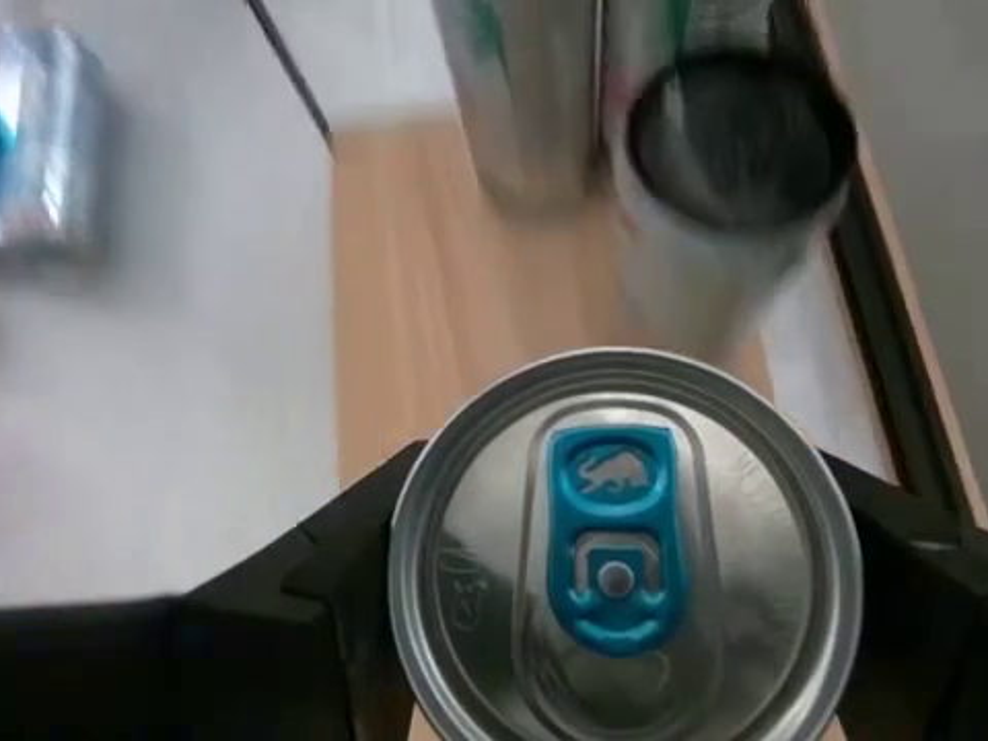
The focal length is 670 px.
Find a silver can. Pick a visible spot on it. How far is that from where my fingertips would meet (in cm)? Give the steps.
Where the fingertips would meet: at (608, 484), depth ≈ 10.9 cm
Silver can: at (733, 157), depth ≈ 16.3 cm
Forward = object depth - fingertip depth = 16.3 - 10.9 = 5.4 cm
Right of the fingertips ≈ 3.6 cm
Down from the fingertips ≈ -7.0 cm
Straight-line distance = √(forward² + right² + down²) = √(5.4² + 3.6² + (-7.0)²) = 9.5 cm
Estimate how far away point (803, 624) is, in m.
0.072
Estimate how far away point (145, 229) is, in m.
0.397
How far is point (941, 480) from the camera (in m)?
0.316
